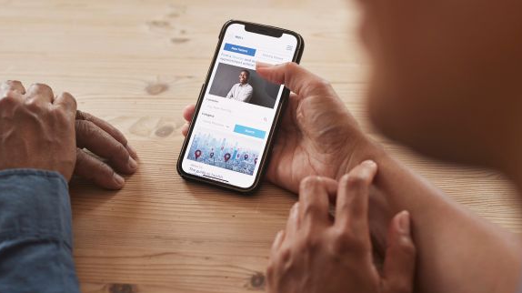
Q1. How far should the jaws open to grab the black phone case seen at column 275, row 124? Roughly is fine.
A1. My estimate is 74 mm.

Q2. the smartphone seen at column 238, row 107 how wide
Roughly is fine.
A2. Maybe 71 mm.

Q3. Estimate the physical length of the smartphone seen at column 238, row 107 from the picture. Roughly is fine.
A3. Probably 141 mm.

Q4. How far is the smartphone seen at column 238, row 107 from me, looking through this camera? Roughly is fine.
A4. Its depth is about 742 mm.

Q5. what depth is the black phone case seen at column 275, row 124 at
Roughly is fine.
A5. 732 mm from the camera.

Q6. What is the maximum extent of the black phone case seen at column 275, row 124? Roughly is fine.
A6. Best guess, 144 mm.

